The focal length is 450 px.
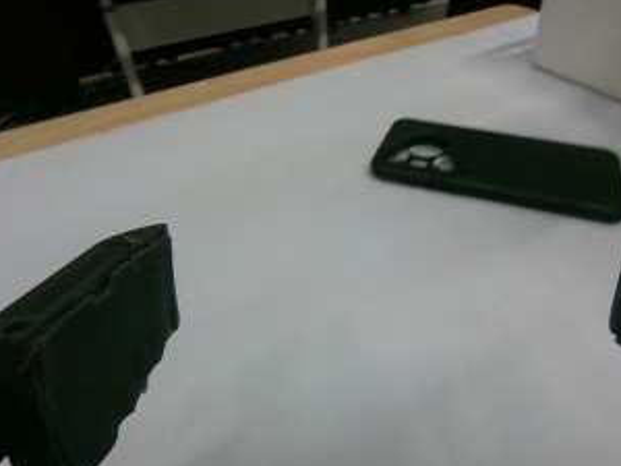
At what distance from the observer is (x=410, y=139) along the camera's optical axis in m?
0.323

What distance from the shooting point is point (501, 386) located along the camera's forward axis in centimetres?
18.9

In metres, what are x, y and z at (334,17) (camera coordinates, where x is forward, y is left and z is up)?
(2.305, -0.125, 1.114)

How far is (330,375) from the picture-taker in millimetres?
201

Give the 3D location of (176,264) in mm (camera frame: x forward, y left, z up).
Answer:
(262, 75, -17)

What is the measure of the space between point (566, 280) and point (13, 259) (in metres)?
0.310

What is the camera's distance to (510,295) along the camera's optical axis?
8.85 inches

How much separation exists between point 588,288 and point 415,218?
10.3cm

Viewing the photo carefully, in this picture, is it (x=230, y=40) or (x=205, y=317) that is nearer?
(x=205, y=317)

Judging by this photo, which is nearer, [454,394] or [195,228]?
[454,394]

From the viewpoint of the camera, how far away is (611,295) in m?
0.219

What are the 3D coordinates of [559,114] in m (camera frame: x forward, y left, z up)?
(0.357, -0.209, 0.099)

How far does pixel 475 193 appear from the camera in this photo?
28.1 centimetres

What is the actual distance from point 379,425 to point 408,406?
15 millimetres

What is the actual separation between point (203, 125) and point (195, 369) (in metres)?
0.230

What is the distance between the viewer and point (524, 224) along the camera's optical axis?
0.263 meters

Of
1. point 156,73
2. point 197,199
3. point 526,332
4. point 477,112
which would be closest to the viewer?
point 526,332

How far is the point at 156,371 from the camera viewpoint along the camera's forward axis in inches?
8.29

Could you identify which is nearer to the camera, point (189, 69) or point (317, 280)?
point (317, 280)

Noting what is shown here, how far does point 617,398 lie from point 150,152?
33.4 cm

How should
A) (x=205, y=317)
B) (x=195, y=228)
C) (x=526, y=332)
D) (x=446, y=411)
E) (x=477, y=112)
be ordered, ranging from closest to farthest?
(x=446, y=411), (x=526, y=332), (x=205, y=317), (x=195, y=228), (x=477, y=112)

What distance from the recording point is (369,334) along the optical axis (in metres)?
0.215

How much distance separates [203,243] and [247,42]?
2076 millimetres
